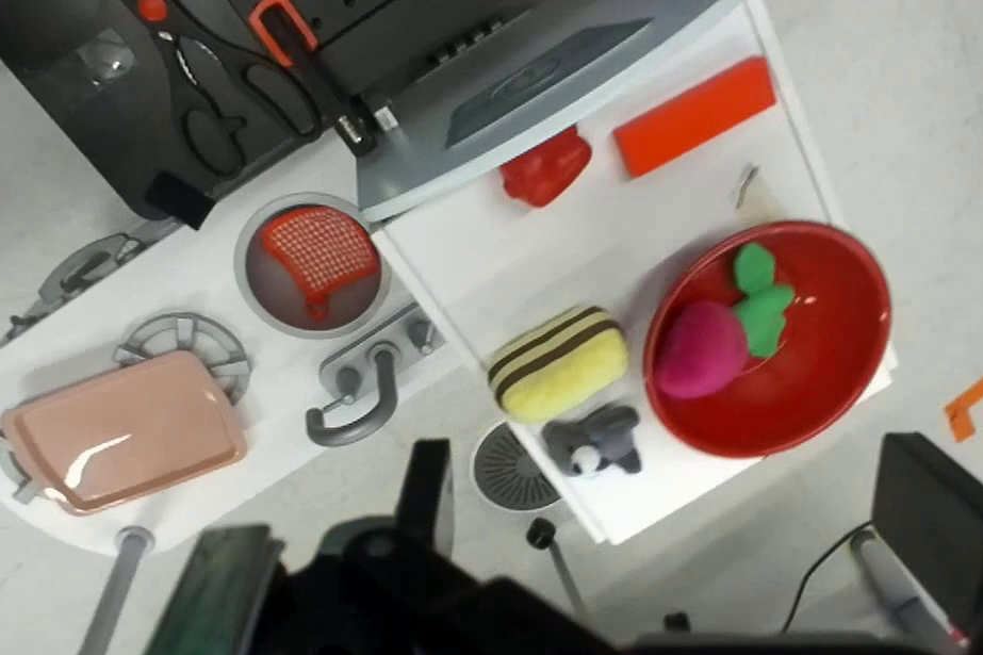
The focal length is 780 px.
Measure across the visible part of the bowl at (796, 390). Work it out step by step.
Real span ≈ 15.6 cm
Edge pixels: (654, 410), (880, 269)
Span in pixels = √((880 - 654)² + (410 - 269)²) = 266 px
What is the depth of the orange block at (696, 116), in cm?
42.8
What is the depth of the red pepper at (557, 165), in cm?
41.9
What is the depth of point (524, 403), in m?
0.466
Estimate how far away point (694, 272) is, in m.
0.443
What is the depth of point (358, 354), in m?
0.881
